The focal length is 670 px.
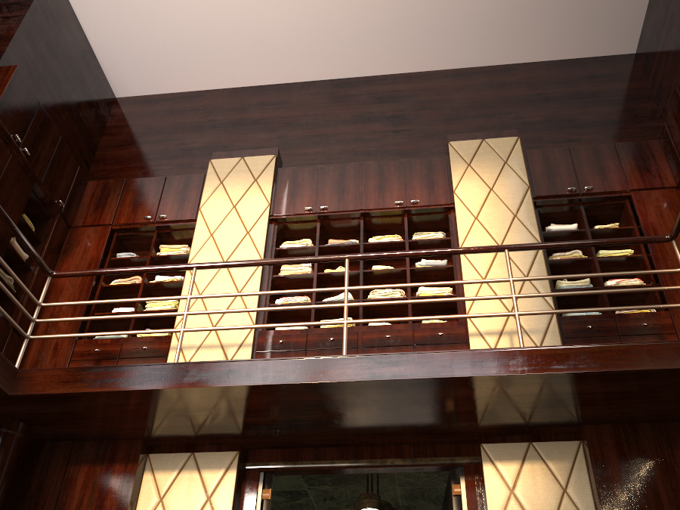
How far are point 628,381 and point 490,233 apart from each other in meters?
1.78

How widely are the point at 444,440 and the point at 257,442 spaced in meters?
1.18

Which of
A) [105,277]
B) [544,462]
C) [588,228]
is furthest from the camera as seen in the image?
[105,277]

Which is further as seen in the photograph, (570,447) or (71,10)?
(71,10)

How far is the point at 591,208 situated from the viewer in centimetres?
529

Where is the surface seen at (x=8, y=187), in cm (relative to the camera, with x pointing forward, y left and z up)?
(495, 242, 50)

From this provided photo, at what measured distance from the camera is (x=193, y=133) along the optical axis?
6.80 m

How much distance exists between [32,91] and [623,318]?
185 inches

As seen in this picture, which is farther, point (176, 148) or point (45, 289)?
point (176, 148)

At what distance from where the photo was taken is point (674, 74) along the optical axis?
18.9 ft

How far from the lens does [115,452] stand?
13.8ft

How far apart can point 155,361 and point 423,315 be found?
200 centimetres

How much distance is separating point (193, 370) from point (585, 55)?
519 cm

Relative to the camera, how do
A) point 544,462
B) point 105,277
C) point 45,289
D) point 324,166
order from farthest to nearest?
1. point 324,166
2. point 105,277
3. point 45,289
4. point 544,462

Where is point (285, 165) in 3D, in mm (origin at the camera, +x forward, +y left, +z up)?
(6333, 509, 848)

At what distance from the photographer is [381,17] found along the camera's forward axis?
648cm

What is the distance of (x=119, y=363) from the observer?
481 centimetres

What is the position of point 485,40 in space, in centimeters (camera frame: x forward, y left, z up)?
(664, -144, 213)

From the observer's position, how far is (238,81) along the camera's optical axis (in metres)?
7.13

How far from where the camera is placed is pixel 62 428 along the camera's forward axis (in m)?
4.14

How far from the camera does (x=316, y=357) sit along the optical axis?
370 centimetres

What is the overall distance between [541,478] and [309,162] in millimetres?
3581

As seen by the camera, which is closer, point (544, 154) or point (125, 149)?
point (544, 154)
